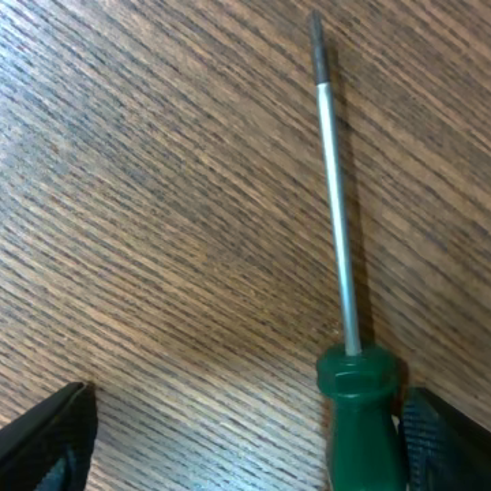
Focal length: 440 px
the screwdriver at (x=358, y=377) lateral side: right
